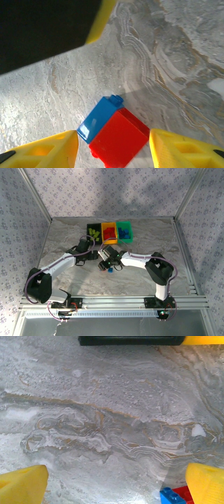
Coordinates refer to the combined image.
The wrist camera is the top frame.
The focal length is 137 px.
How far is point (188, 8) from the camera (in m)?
0.128
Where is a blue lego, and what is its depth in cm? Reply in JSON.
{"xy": [99, 119], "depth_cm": 10.8}
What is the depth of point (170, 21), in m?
0.131
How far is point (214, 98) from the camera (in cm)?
11.6
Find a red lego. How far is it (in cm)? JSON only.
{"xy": [119, 141], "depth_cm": 10.2}
